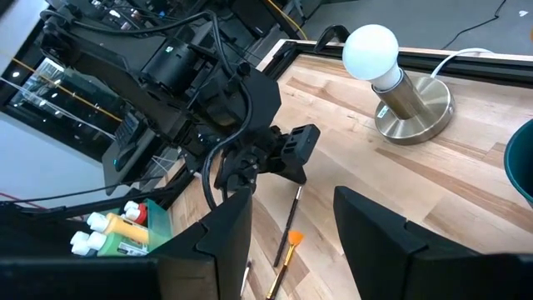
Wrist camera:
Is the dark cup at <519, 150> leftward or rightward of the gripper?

right

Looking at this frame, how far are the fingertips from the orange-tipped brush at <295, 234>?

30.2cm

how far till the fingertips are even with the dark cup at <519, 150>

7.1cm

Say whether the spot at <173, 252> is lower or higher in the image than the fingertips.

lower

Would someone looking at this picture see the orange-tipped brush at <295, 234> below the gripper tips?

yes

